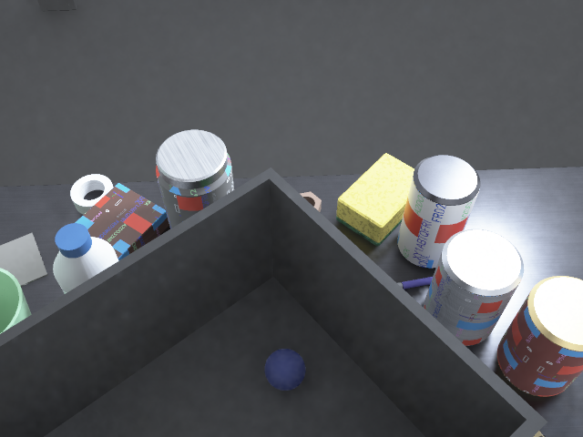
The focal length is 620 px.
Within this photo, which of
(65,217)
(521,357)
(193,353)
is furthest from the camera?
(65,217)

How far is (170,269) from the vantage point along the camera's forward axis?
1.776 ft

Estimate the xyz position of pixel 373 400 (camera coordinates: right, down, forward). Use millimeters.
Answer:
(80, 177, 602)

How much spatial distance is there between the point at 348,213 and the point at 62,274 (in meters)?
0.319

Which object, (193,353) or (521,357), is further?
(193,353)

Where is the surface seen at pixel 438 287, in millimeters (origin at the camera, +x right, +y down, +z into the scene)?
(141, 66, 596)

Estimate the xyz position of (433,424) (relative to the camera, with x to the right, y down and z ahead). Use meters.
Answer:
(0.126, 0.184, 0.553)

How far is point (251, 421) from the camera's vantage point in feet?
1.933

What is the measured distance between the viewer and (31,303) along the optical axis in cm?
66.8

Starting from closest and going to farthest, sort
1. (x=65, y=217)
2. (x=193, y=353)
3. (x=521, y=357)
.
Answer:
(x=521, y=357)
(x=193, y=353)
(x=65, y=217)

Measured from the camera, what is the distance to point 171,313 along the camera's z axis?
23.26 inches

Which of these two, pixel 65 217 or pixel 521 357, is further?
pixel 65 217

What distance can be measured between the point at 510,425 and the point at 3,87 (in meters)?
1.765

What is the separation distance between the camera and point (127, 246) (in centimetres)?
68.0

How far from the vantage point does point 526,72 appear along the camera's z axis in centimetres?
182.2

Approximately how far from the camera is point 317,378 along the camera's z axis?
0.616 m

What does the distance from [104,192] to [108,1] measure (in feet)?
5.042

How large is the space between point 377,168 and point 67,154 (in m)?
1.143

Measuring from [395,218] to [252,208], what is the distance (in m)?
0.208

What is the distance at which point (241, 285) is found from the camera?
650mm

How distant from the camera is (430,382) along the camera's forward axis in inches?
20.16

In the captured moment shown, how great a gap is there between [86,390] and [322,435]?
0.226 metres
